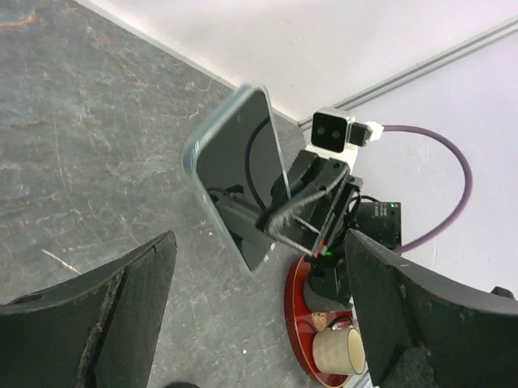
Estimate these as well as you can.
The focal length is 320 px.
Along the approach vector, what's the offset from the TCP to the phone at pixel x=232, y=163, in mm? 55 millimetres.
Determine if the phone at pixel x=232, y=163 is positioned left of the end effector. Yes.
